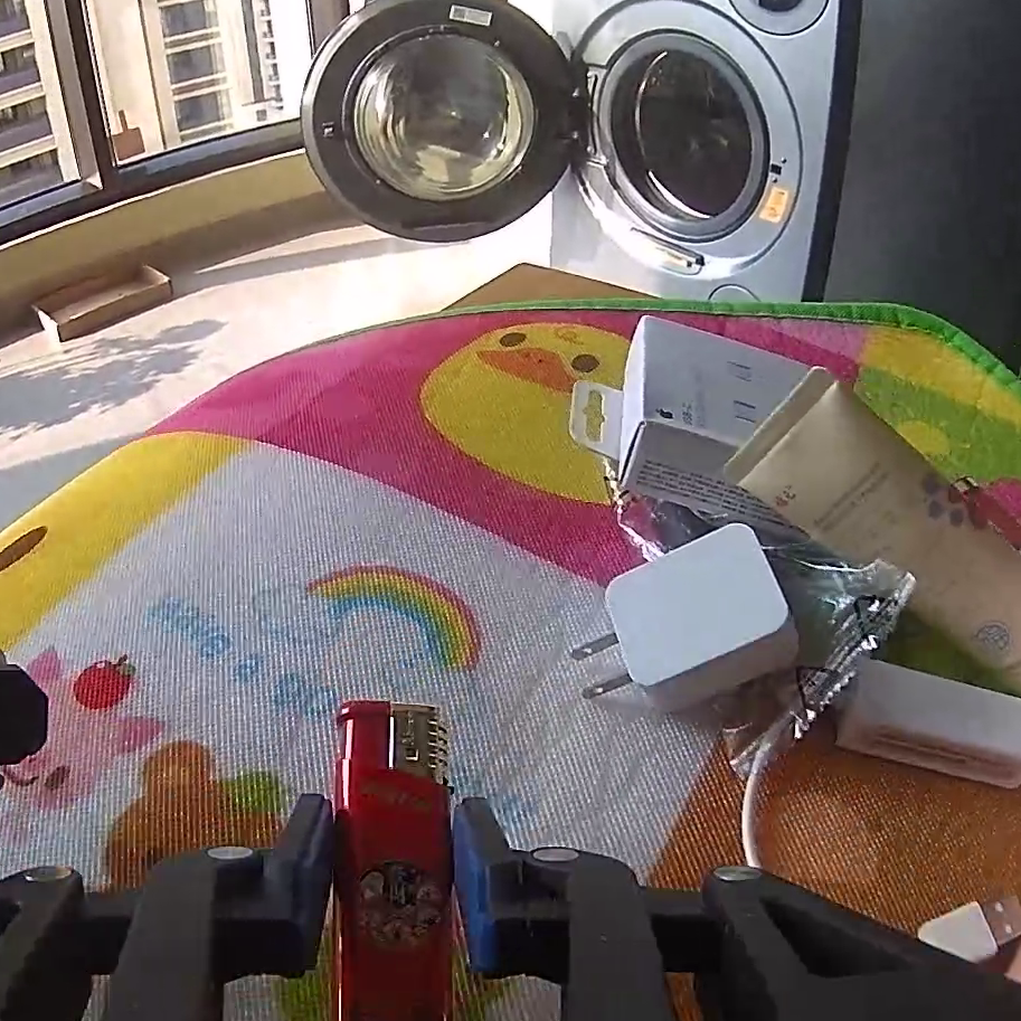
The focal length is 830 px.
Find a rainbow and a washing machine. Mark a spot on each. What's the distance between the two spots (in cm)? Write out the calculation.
Rainbow: pixel (356, 587), depth: about 25.1 cm
Washing machine: pixel (679, 113), depth: about 121.1 cm
Difference in the image plane: about 102.1 cm
Depth difference = 121.1 - 25.1 = 96.0 cm
Straight-line distance = sqrt(difference in the image plane^2 + depth difference^2) = sqrt(102.1^2 + 96.0^2) = 140.1 cm
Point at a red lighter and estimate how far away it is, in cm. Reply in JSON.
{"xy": [393, 854], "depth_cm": 11.9}
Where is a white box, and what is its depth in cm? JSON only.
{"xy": [691, 396], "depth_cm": 22.5}
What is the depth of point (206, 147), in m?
1.863
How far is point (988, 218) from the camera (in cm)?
81.1
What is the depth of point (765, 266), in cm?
117.4
